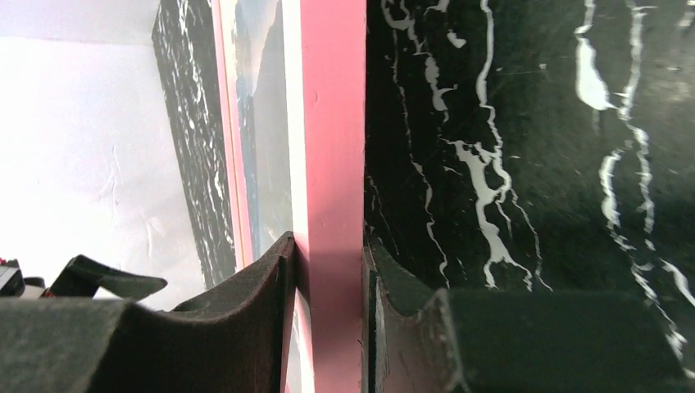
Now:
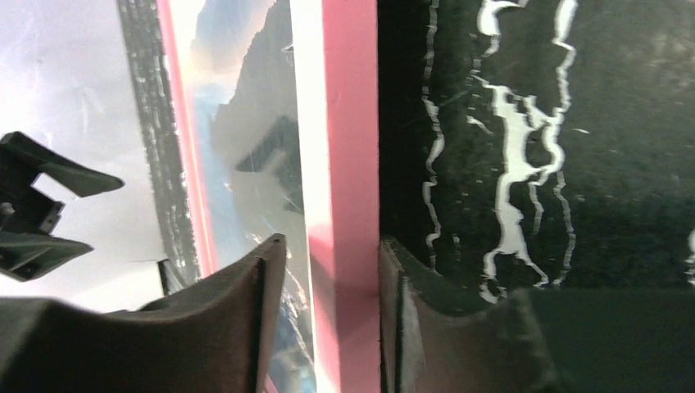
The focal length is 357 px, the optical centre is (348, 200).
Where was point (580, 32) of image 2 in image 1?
[493, 97]
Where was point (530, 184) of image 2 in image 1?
[496, 203]
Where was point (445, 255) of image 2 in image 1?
[455, 277]
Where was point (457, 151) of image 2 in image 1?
[442, 193]
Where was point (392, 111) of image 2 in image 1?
[392, 177]
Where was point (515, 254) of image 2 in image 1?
[503, 260]
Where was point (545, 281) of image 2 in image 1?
[529, 274]
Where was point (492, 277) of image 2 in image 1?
[492, 284]
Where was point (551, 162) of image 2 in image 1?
[504, 183]
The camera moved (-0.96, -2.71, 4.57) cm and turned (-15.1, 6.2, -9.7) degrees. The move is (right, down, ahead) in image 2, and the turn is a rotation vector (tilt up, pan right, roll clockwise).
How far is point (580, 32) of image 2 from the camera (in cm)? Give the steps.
Same point in image 1: (493, 97)
Lens distortion: small
Without the rotation = (493, 97) rotated by (15.1, -6.2, 9.7) degrees = (487, 17)
Parallax in x = 487 − 580 = -93 px
Pixels from centre = 487 − 348 = 139 px
Depth = (focal length × move right − pixels from centre × move ahead) / parallax = (357 × (-0.96) − 139 × 4.57) / (-93) = (-342.72 − 635.23) / (-93) = -977.95 / (-93) = 10.5 cm
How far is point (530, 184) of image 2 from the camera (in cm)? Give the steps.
Same point in image 1: (496, 203)
Lens distortion: small
Without the rotation = (496, 203) rotated by (15.1, -6.2, 9.7) degrees = (461, 131)
Parallax in x = 461 − 530 = -69 px
Pixels from centre = 461 − 348 = 113 px
Depth = (focal length × move right − pixels from centre × move ahead) / parallax = (357 × (-0.96) − 113 × 4.57) / (-69) = (-342.72 − 516.41) / (-69) = -859.13 / (-69) = 12.5 cm
